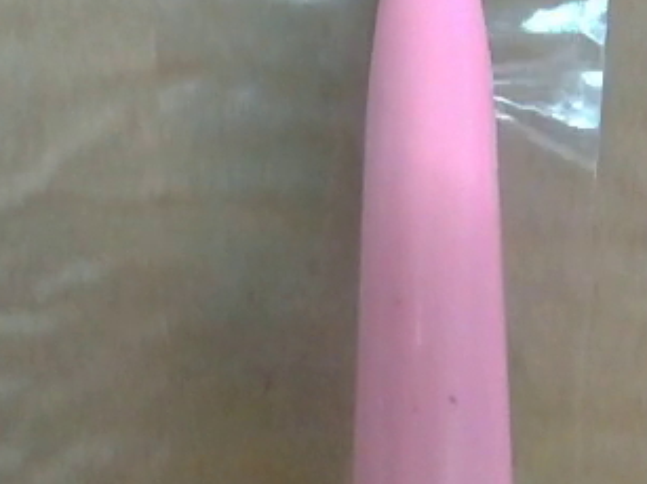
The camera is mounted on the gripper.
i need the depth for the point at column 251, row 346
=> Depth: 0.083 m.
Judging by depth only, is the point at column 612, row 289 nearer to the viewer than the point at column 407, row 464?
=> No
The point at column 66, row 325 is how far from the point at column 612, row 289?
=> Just about 0.054 m.
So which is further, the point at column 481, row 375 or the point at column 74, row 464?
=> That would be the point at column 74, row 464.
